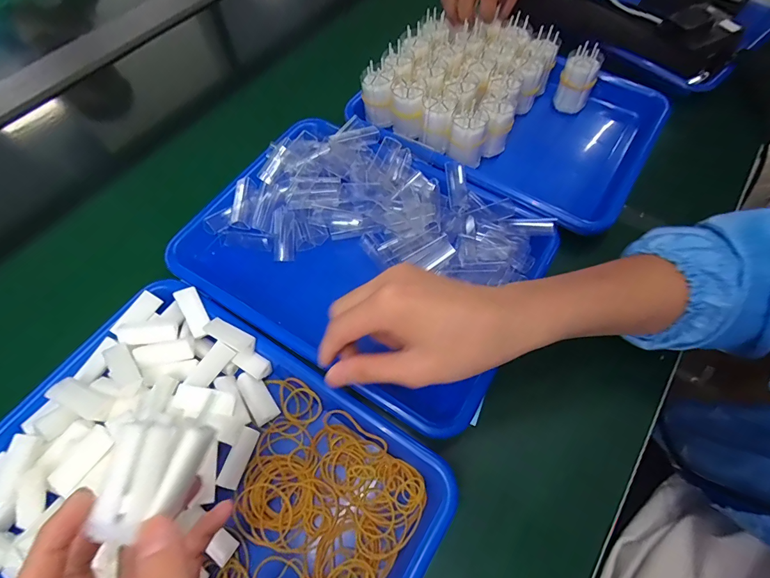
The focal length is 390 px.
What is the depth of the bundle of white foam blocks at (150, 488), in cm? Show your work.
Edge pixels: (176, 415), (119, 546)
Real size ≈ 7.2 cm
Size in the image = √((176 − 119)² + (546 − 415)²) = 143 px
Distance = focal length × real size ÷ size in the image = 390 × 7.2 ÷ 143 = 19.6 cm
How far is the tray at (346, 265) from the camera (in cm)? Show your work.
Edge pixels: (182, 227), (492, 383)
Real size ≈ 35.2 cm
Size in the image = √((492 − 182)² + (383 − 227)²) = 347 px
Distance = focal length × real size ÷ size in the image = 390 × 35.2 ÷ 347 = 39.6 cm
